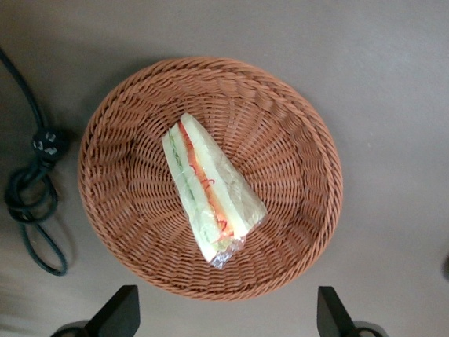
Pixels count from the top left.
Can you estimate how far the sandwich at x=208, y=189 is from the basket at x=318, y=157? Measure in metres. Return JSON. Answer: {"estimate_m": 0.121}
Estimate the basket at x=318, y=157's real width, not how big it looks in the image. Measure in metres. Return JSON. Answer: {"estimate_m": 0.286}
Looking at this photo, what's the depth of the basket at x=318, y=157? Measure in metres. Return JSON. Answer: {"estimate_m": 0.324}
